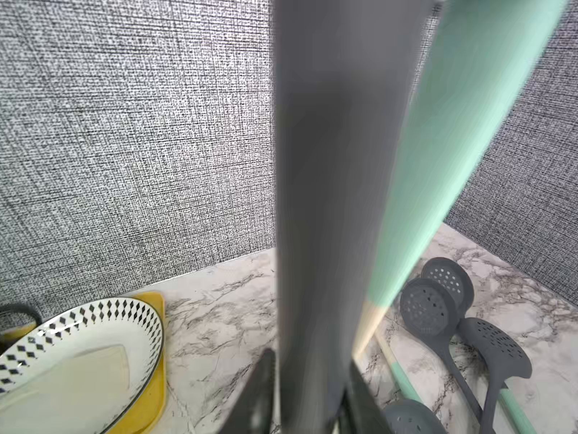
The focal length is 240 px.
Operator: Give me the range from the camera to pixel column 104, row 385. [inches]
Robot: Maybe 12.7 inches.
Operator: Which is further off, pixel column 490, row 131 or pixel column 260, row 296?
Robot: Pixel column 260, row 296, it's more distant.
Operator: which of pixel column 563, row 302 and pixel column 82, row 122 does the camera see from farther away
Robot: Pixel column 563, row 302 is more distant.
Operator: Calculate the distance from pixel column 260, row 157 to pixel column 260, row 296. [inches]
Robot: About 10.0 inches apart.
